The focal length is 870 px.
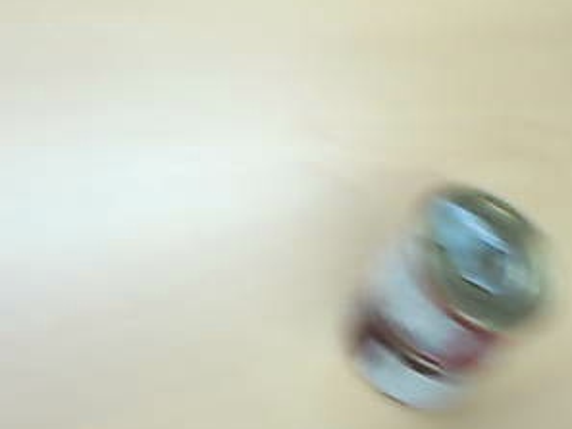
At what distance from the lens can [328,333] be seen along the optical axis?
357mm

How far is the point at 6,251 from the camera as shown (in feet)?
1.114

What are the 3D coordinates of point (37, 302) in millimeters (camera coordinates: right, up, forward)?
(-88, -31, 333)

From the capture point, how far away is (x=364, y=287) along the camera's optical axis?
372 mm

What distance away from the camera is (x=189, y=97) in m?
0.398

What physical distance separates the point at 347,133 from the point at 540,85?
13.0cm

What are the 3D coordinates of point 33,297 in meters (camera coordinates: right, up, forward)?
(-0.089, -0.029, 0.334)

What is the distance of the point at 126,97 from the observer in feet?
1.273

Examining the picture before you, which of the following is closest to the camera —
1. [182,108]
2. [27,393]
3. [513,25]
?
[27,393]

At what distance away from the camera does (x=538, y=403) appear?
366mm

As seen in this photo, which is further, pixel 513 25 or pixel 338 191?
pixel 513 25

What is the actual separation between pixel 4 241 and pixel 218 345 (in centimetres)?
8.7

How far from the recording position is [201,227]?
365 mm

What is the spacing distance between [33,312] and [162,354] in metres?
0.047

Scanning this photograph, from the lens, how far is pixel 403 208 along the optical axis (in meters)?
0.399

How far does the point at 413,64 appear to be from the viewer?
449mm

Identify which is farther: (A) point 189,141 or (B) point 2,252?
(A) point 189,141

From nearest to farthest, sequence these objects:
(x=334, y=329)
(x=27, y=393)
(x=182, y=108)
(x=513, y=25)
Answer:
(x=27, y=393) < (x=334, y=329) < (x=182, y=108) < (x=513, y=25)

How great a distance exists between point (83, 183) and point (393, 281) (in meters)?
0.131

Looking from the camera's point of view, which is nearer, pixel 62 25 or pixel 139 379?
pixel 139 379

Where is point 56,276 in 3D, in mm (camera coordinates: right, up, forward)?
(-83, -22, 340)

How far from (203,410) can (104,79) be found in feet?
0.493

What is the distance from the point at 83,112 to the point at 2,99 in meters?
0.031
